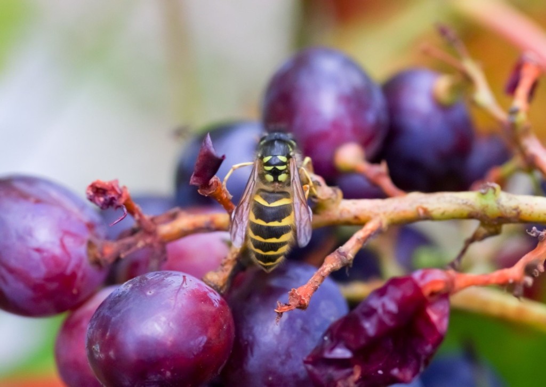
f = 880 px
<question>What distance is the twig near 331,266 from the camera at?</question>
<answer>8.3 centimetres</answer>
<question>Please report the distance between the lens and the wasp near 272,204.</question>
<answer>9.1 centimetres</answer>
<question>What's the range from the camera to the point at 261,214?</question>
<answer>9.0 centimetres</answer>
